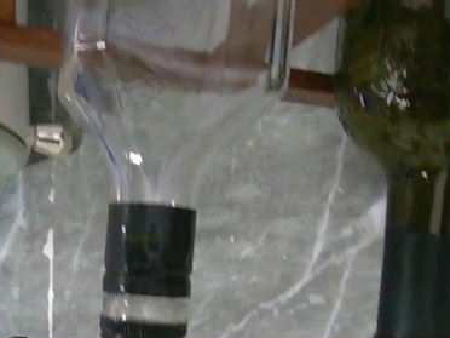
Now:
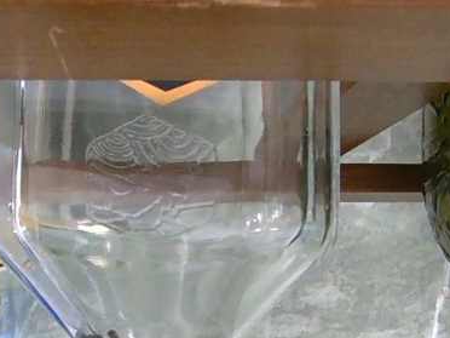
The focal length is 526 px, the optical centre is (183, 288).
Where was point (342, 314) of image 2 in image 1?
[258, 207]
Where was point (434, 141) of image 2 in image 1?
[344, 48]
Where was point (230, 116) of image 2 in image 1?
out of view
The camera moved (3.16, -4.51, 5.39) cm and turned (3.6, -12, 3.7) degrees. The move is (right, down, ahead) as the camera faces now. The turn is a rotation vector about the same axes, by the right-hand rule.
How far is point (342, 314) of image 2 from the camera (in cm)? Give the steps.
Same point in image 1: (258, 207)
Lens distortion: small
Corrected for the turn = (258, 207) rotated by (-3.6, 12, -3.7) degrees = (370, 229)
Disparity in y = 229 - 314 = -85 px
Pixels from centre = 229 - 288 = -59 px
Depth = (focal length × move down - pixels from centre × move ahead) / disparity = (526 × (-4.51) - (-59) × 5.39) / (-85) = (-2372.26 - (-318.01)) / (-85) = -2054.25 / (-85) = 24.2 cm
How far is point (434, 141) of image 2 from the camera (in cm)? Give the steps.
Same point in image 1: (344, 48)
Lens distortion: small
Corrected for the turn = (344, 48) rotated by (-3.6, 12, -3.7) degrees = (451, 54)
Disparity in y = 54 - 141 = -87 px
Pixels from centre = 54 - 288 = -234 px
Depth = (focal length × move down - pixels from centre × move ahead) / disparity = (526 × (-4.51) - (-234) × 5.39) / (-87) = (-2372.26 - (-1261.26)) / (-87) = -1111 / (-87) = 12.8 cm
